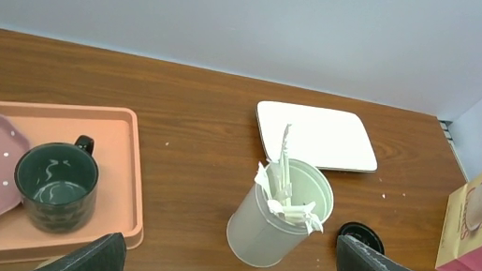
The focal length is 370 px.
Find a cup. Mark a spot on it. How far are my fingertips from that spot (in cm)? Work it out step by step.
Where the fingertips would meet: at (229, 243), depth ≈ 14.8 cm
Cup: at (57, 174), depth ≈ 46.8 cm
Forward = object depth - fingertip depth = 46.8 - 14.8 = 32.0 cm
Right of the fingertips ≈ -23.9 cm
Down from the fingertips ≈ -3.5 cm
Total distance = sqrt(forward^2 + right^2 + down^2) = sqrt(32.0^2 + (-23.9)^2 + (-3.5)^2) = 40.1 cm
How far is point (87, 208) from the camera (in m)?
0.463
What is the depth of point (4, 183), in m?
0.476
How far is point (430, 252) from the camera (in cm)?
71.0
